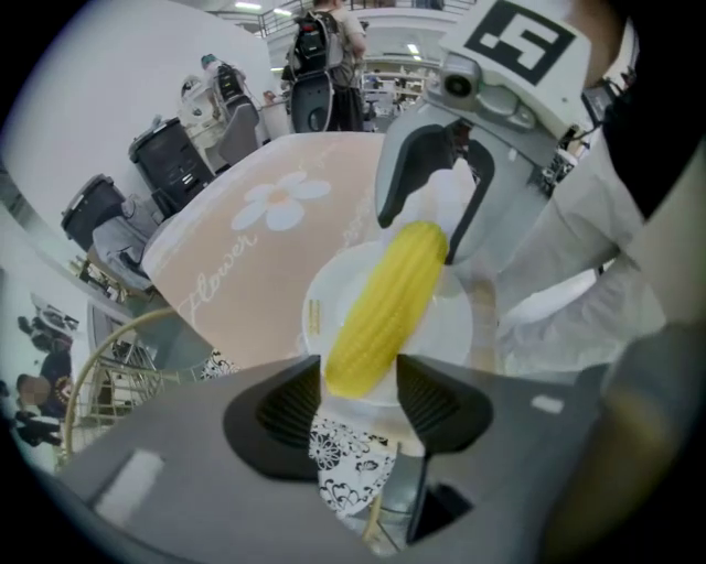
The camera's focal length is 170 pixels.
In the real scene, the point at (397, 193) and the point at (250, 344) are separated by 18.9 cm, point to point.
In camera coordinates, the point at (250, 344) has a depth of 13.5 cm.
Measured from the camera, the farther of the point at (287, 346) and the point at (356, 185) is the point at (356, 185).
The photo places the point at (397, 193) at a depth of 12.8 cm.
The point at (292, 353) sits 13.2 cm from the camera.
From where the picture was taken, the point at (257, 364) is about 12.6 cm away.
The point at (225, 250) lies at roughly 19.9 cm from the camera.
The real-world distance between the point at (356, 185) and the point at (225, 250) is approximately 23.0 cm.
